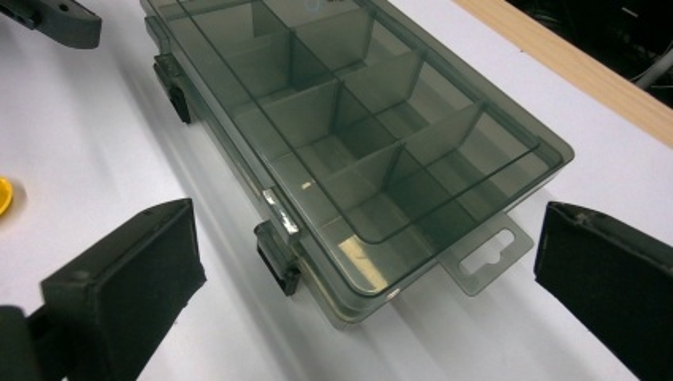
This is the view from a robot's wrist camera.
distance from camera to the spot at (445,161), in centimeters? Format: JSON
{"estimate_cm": 20.8}

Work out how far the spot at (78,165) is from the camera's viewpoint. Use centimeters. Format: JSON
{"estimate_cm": 17.8}

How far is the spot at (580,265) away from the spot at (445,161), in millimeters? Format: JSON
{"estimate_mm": 137}

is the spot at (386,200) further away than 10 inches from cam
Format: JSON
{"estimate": false}

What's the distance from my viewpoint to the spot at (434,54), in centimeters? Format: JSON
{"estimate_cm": 19.9}

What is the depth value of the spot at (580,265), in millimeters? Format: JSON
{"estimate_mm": 76}

